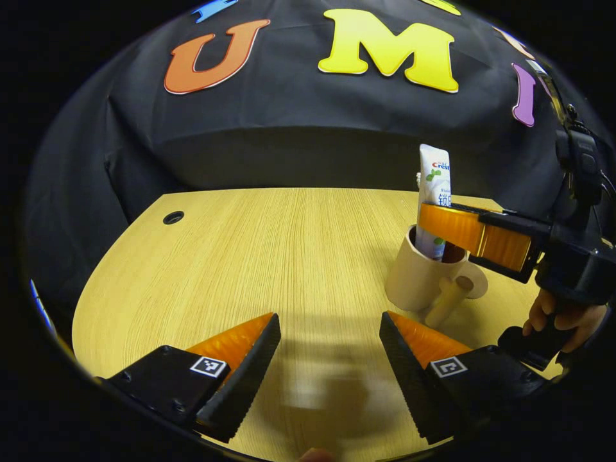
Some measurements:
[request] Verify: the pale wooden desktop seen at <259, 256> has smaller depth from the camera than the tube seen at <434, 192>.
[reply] No.
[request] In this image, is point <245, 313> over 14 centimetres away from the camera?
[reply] Yes.
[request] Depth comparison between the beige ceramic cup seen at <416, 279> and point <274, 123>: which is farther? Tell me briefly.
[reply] Point <274, 123>, by depth.
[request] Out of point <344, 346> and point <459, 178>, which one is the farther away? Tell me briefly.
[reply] Point <459, 178> sits farther back.
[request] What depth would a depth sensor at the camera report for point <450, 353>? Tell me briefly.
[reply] That's 7.4 centimetres.
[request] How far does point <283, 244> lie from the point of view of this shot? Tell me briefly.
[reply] Estimated at 34.5 centimetres.
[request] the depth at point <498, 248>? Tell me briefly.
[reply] Point <498, 248> sits about 9.6 centimetres away.
